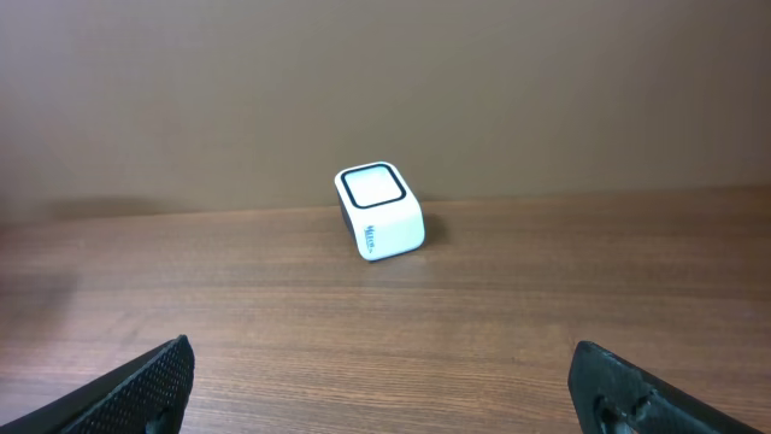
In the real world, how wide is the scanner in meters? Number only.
0.093
